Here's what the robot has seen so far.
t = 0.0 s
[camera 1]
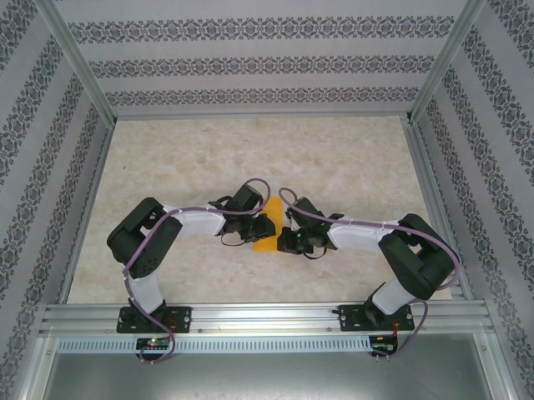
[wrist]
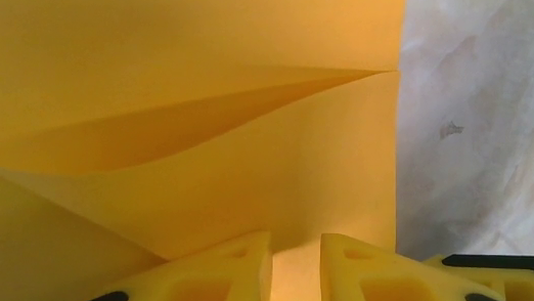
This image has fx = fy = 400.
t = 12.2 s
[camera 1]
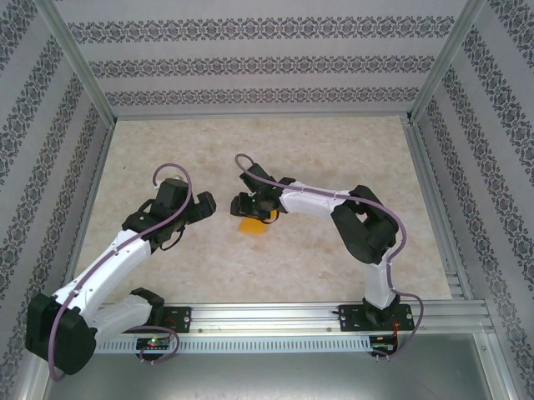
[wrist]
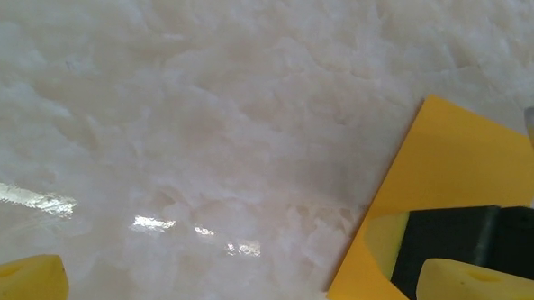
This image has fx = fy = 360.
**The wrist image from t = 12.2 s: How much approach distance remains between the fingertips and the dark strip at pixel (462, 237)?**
5.3 centimetres

